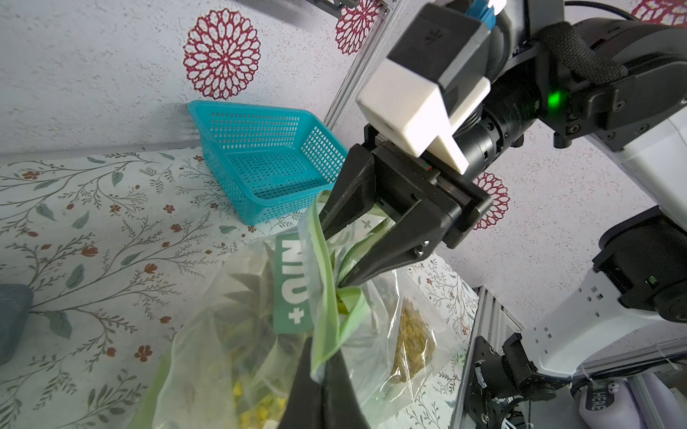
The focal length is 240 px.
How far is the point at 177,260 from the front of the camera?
14.20 inches

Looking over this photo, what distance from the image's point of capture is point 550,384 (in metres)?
0.396

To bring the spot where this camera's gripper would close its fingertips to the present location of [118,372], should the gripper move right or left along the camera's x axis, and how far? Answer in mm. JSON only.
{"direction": "left", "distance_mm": 227}

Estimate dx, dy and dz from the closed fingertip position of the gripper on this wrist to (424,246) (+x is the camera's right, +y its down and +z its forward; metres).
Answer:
(0.060, -0.031, 0.052)

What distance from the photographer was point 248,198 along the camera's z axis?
1.260ft

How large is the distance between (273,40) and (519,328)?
3.162ft

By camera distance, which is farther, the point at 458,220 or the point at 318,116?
the point at 318,116

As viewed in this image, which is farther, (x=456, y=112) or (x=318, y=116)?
(x=318, y=116)

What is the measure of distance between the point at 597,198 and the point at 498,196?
187 mm

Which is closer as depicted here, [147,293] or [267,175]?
[147,293]

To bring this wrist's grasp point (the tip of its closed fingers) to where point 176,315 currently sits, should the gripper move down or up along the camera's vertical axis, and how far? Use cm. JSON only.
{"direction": "down", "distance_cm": 7.8}

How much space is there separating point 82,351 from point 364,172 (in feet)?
1.138

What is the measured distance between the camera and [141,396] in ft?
0.848

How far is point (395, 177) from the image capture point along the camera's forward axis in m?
0.161

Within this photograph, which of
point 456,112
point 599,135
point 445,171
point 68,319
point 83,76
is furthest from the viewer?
point 83,76

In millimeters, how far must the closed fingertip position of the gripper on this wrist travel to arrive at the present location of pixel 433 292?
593

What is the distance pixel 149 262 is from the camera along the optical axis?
0.342 metres

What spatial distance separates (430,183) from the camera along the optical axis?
0.148 m

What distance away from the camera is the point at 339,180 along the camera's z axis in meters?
0.173

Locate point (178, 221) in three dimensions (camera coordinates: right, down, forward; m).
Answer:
(-0.245, 0.015, 0.400)

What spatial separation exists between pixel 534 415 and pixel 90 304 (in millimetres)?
780

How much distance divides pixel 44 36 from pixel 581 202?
1.027 metres

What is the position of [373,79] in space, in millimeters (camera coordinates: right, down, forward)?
(19, -52, 100)

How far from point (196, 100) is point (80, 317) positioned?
1.229 ft

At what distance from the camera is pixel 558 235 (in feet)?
2.020

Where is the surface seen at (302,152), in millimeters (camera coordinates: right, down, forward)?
(-72, -168, 719)

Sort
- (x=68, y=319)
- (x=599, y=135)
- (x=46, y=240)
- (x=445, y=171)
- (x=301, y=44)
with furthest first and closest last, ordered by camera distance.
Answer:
1. (x=301, y=44)
2. (x=46, y=240)
3. (x=68, y=319)
4. (x=599, y=135)
5. (x=445, y=171)
